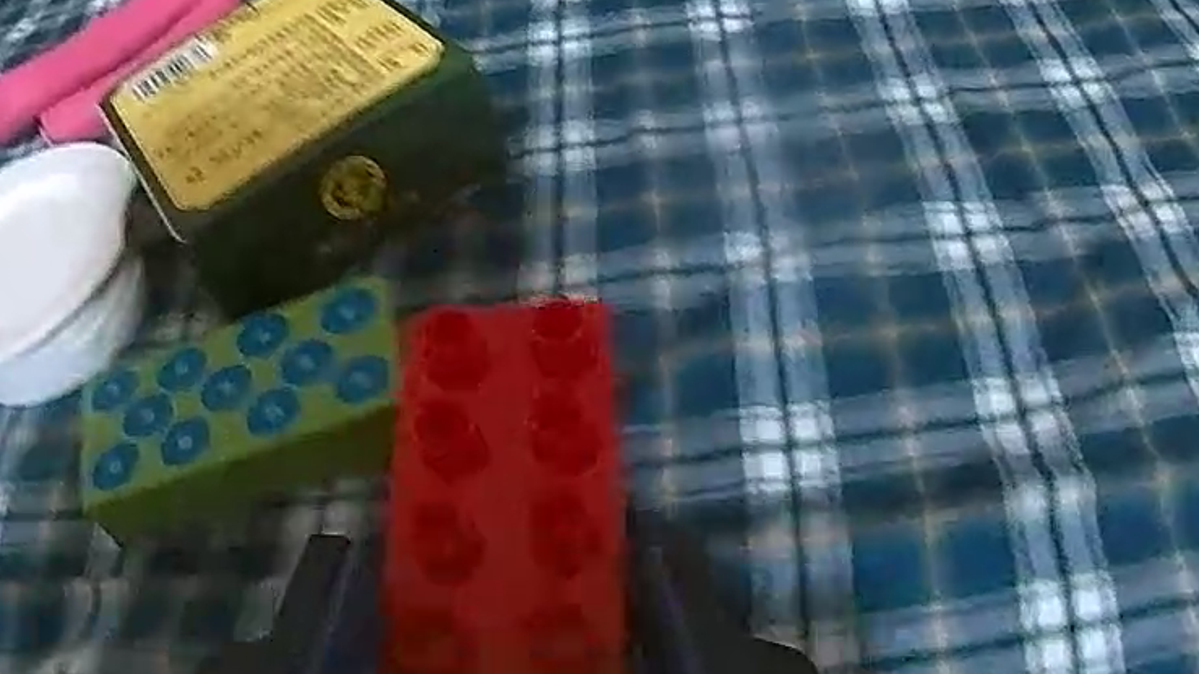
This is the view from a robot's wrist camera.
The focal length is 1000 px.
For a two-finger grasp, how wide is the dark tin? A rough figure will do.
around 6 cm
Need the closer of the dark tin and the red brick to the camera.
the red brick
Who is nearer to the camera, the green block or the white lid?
the green block
